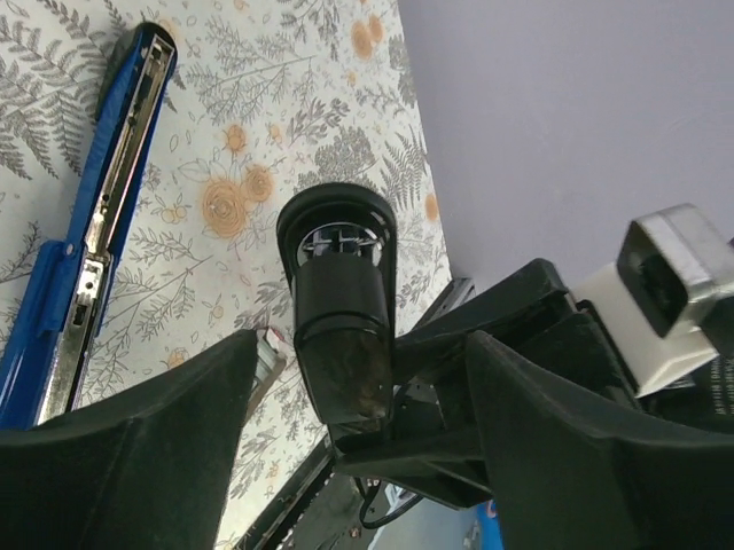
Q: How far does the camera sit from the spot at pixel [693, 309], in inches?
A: 6.5 in
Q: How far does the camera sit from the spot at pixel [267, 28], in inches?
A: 14.6 in
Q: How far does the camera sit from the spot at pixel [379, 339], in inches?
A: 5.3 in
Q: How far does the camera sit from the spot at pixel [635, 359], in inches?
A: 7.6 in
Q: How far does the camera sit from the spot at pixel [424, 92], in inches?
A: 25.5 in
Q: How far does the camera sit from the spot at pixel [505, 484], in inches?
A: 4.2 in
